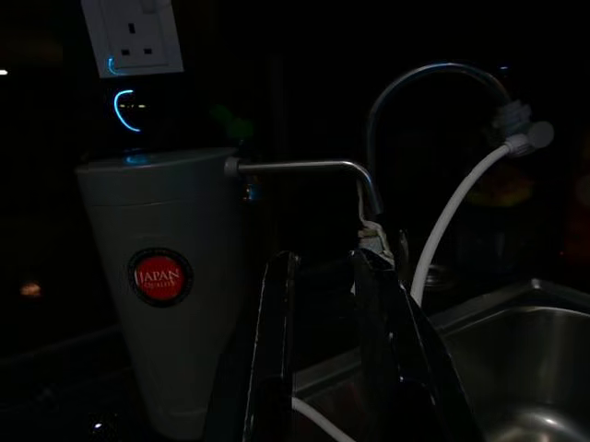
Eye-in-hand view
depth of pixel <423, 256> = 0.363 m.
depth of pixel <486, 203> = 0.541 m.
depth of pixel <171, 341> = 0.296 m.
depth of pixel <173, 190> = 0.266 m.
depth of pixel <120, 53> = 0.364 m.
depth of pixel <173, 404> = 0.316 m.
